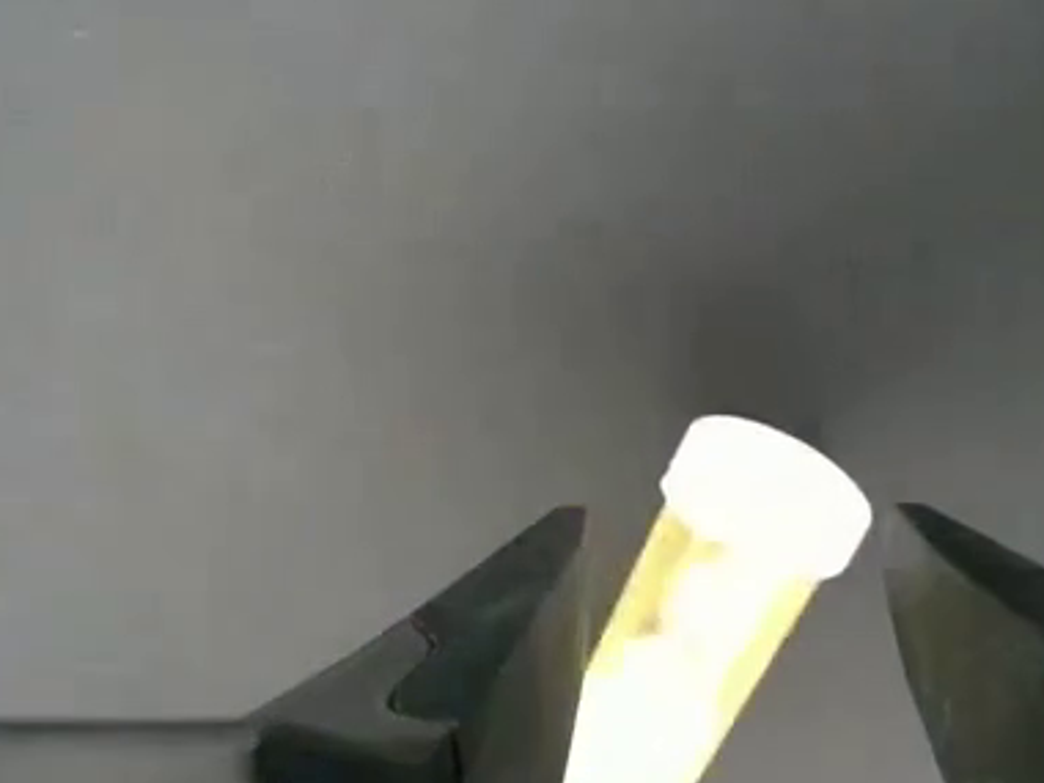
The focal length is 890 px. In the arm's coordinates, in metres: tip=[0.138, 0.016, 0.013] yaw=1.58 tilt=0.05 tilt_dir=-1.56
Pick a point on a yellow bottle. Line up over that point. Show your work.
Yellow bottle: pixel (701, 616)
Where the gripper would land: (734, 522)
Gap right in the image ≈ -0.003 m
Gap up in the image ≈ -0.013 m
Image right, in the arm's axes = (cos(yaw), sin(yaw)) = (cos(1.58), sin(1.58)) = (-0.009, 1.000)
Image up, in the arm's axes = (-sin(yaw), cos(yaw)) = (-1.000, -0.009)
Move = gap right · image right + gap up · image up = -0.003 · (-0.009, 1.000) + (-0.013) · (-1.000, -0.009) = (0.013, -0.003) m
Goal = tip + move = (0.138, 0.016) + (0.013, -0.003) = (0.151, 0.013) m
Distance to move = √(0.013² + (-0.003)²) = 0.013 m
Lined up before moving (within 0.02 m)? 0.013 < 0.02, so yes
